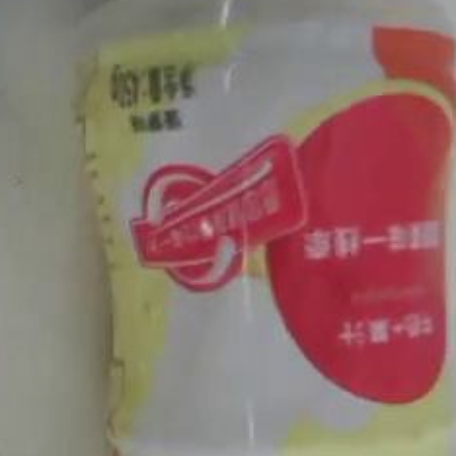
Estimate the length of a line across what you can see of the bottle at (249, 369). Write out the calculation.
Real span ≈ 5.3 cm
Opposite edges: (111, 379), (446, 357)
Span in pixels = sqrt((446 - 111)^2 + (379 - 357)^2) = 336 px
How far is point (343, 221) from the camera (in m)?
0.14
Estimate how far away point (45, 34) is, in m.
0.18
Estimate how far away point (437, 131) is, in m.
0.15
